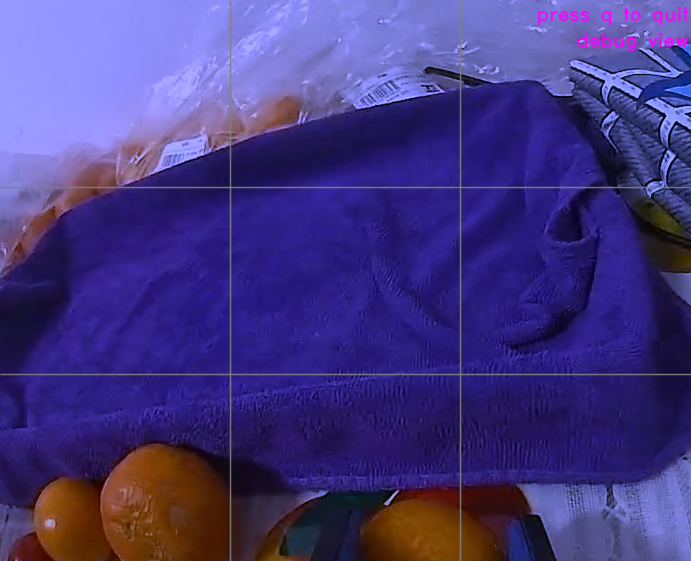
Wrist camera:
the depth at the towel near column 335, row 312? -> 21.7 centimeters
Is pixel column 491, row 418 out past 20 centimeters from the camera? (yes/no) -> No
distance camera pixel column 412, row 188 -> 27.3 centimeters
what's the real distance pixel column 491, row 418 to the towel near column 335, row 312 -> 9.9 centimeters
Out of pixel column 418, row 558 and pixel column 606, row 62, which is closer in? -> Pixel column 418, row 558
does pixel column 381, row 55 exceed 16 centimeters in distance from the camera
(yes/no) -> Yes
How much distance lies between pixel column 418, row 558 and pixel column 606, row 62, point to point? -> 22.8 centimeters
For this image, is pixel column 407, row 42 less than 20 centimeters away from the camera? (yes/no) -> No
